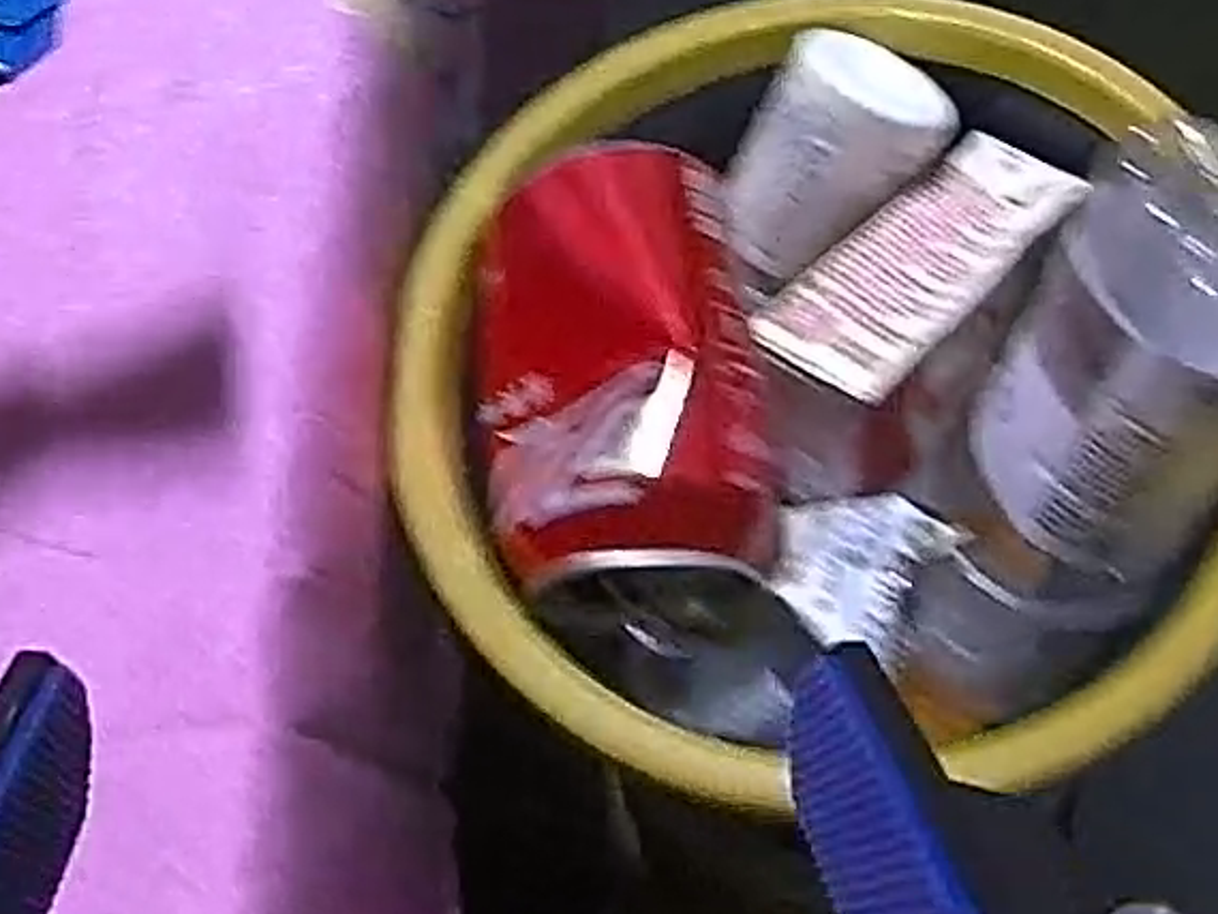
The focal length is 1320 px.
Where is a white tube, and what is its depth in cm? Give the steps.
Pixel: (833, 144)
Endpoints: (765, 92), (868, 216)
Size in pixels = sqrt((868 - 765)^2 + (216 - 92)^2) = 161 px
Actual size: about 4.3 cm
Distance = focal length * actual size / size in pixels = 1320 * 4.3 / 161 = 35.3 cm
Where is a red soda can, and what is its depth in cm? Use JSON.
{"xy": [619, 369], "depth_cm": 29.3}
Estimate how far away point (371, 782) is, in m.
0.273
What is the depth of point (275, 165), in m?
0.325
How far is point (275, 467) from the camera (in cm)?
27.8
